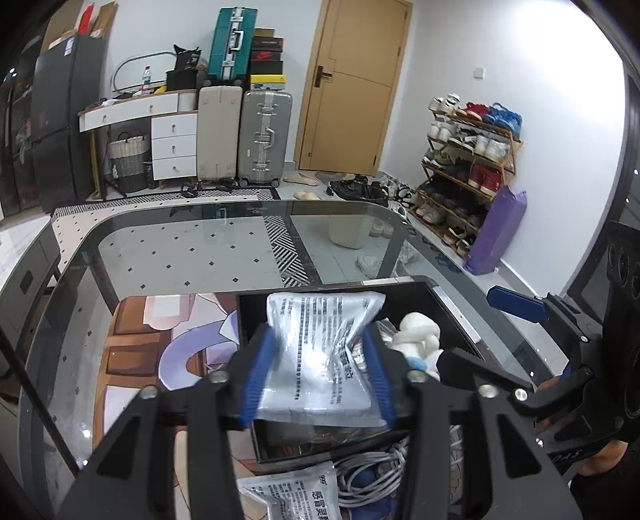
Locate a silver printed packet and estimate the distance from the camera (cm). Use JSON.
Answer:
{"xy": [320, 351], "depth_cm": 11.9}

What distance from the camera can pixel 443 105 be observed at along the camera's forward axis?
1.260 metres

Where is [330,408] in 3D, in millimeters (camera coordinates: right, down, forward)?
(6, 73, 111)

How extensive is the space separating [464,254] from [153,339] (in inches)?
63.19

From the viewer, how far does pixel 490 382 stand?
8.4 cm

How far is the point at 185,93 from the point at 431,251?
1.737 metres

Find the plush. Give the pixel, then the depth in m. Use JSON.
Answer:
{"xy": [415, 341], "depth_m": 0.159}

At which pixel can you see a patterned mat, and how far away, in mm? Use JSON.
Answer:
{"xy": [131, 347], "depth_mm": 180}

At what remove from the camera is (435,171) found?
59.31 inches

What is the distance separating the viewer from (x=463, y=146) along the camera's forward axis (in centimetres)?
119.8

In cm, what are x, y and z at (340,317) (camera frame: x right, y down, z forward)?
(1.1, 2.6, 12.4)

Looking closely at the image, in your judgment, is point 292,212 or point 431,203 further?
point 431,203

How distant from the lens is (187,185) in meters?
1.539

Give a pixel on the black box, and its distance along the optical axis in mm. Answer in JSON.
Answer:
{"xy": [441, 317], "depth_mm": 198}

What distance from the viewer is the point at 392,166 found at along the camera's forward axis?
91.65 inches

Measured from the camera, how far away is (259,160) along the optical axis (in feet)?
5.278

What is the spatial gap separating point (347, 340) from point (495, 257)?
1563mm

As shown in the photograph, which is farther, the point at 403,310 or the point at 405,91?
the point at 405,91

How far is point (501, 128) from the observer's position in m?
0.938

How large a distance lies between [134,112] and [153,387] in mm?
1890

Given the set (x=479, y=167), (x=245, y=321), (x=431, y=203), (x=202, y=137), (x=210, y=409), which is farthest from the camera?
(x=431, y=203)
